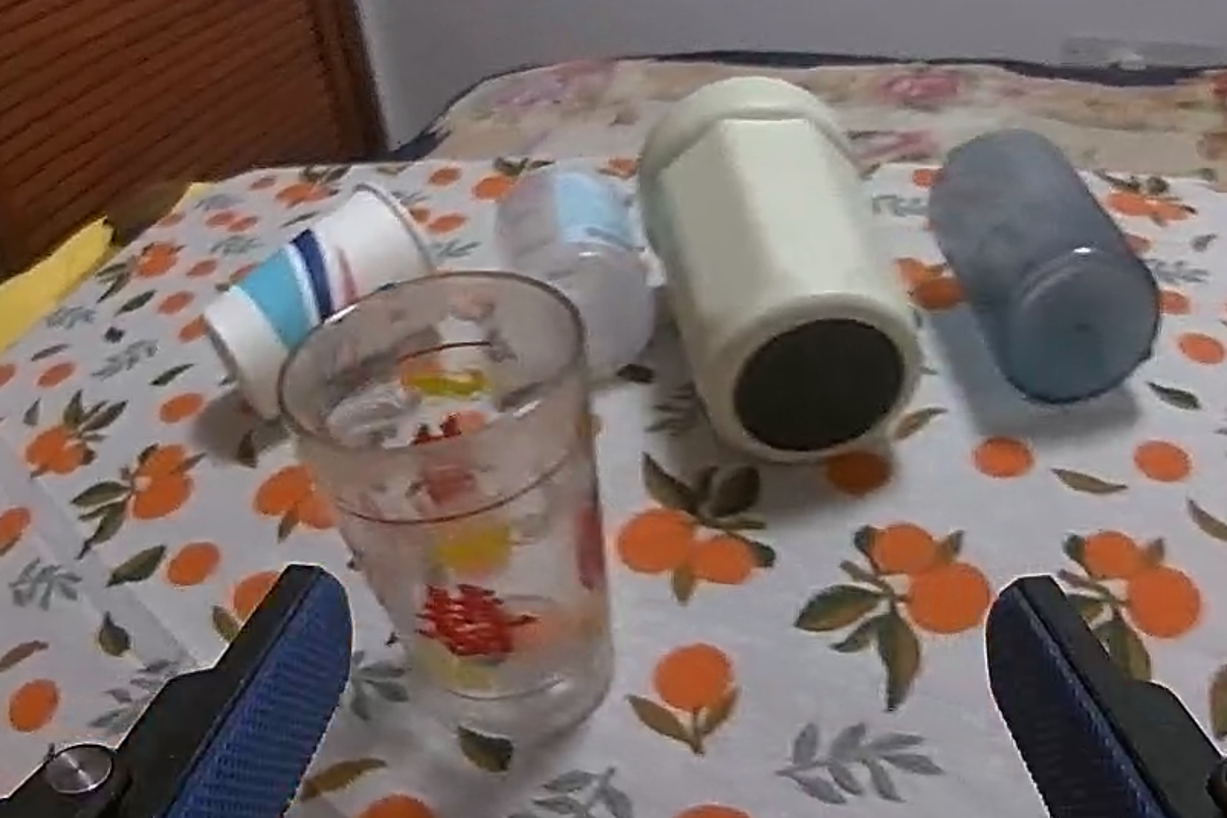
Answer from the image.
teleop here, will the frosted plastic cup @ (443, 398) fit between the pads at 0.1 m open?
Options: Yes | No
Yes
